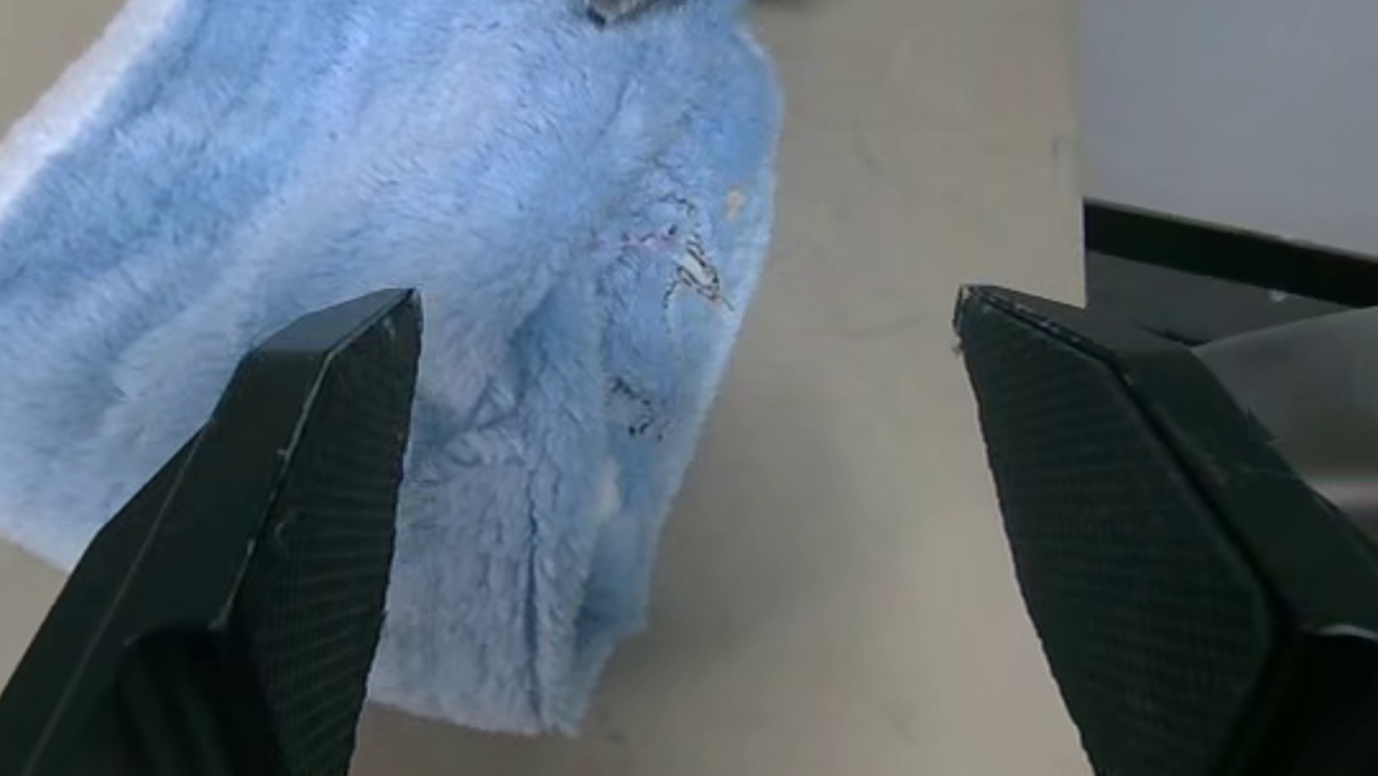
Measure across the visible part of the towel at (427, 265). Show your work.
Real span ≈ 12.7 cm
Edge pixels: (40, 102), (713, 385)
Span in pixels = √((713 − 40)² + (385 − 102)²) = 730 px
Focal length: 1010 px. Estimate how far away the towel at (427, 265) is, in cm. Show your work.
Distance from the camera = focal length × real span / span in pixels = 1010 × 12.7 / 730 = 17.6 cm
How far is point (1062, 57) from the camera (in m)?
0.246
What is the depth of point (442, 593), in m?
0.144
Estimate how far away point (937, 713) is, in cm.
15.0
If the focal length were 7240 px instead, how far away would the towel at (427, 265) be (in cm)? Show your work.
Distance from the camera = focal length × real span / span in pixels = 7240 × 12.7 / 730 = 126.0 cm
